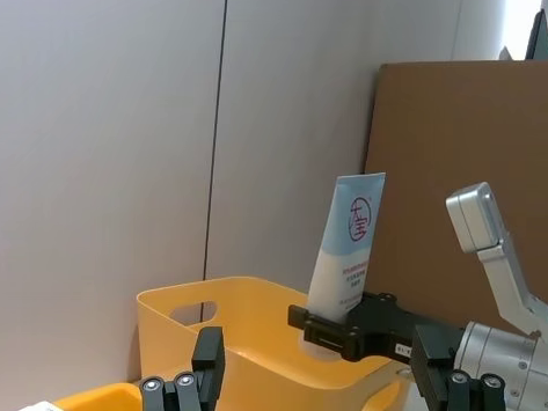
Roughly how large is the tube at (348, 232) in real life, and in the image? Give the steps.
True size ~ 12.7 cm
Opposite edges: (329, 319), (361, 175)
Size in pixels = sqrt((361 - 329)**2 + (319 - 175)**2) = 148 px
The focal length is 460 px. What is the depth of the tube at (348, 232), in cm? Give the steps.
Depth = focal length * true size / size in pixels = 460 * 12.7 / 148 = 39.5 cm
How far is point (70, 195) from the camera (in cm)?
44.6
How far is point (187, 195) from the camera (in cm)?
58.2
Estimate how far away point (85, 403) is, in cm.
39.2
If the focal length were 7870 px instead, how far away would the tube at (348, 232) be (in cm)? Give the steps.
Depth = focal length * true size / size in pixels = 7870 * 12.7 / 148 = 675.3 cm
